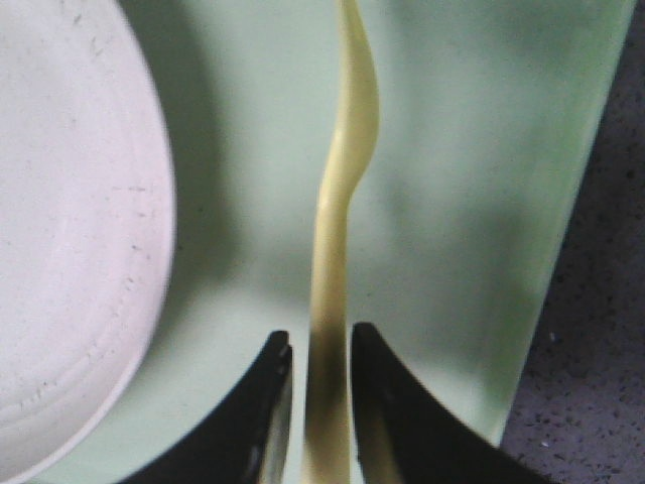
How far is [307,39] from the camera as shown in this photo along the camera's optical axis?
146mm

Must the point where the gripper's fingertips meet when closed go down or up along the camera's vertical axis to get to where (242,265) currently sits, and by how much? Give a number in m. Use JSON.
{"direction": "up", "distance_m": 0.021}

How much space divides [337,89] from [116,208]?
0.08 metres

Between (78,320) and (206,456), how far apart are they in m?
0.11

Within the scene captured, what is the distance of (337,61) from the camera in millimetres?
146

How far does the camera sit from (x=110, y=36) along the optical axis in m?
0.14

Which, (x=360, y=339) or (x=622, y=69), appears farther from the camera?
(x=622, y=69)

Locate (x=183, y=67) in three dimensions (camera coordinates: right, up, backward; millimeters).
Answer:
(-41, 49, -150)

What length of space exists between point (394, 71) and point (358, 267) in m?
0.06

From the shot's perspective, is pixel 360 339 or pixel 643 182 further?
pixel 643 182

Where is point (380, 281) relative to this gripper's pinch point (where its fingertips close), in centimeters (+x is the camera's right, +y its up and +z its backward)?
(1.6, 1.6, -3.9)

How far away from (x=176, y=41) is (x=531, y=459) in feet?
0.56

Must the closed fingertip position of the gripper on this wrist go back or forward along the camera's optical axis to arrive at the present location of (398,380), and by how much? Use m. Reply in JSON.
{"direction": "back", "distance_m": 0.029}

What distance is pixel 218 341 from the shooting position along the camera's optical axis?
0.537 ft

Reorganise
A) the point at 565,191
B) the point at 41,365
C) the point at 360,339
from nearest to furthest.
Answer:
the point at 360,339 < the point at 565,191 < the point at 41,365

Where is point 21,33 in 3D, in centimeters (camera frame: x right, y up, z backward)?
(-8.9, 5.9, -14.9)

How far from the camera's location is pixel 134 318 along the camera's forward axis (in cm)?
14.8

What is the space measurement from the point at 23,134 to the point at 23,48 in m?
0.03

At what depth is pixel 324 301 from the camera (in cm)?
11.4

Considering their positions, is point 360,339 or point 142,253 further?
point 142,253

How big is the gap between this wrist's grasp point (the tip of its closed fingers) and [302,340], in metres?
0.04

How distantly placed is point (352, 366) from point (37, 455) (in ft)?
0.35

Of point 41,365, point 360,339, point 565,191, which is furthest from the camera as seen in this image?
point 41,365

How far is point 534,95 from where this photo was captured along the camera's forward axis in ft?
0.47

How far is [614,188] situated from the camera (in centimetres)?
14.7

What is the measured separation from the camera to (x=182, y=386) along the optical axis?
167 millimetres

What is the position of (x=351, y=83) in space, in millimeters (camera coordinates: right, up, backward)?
(9, 42, -142)
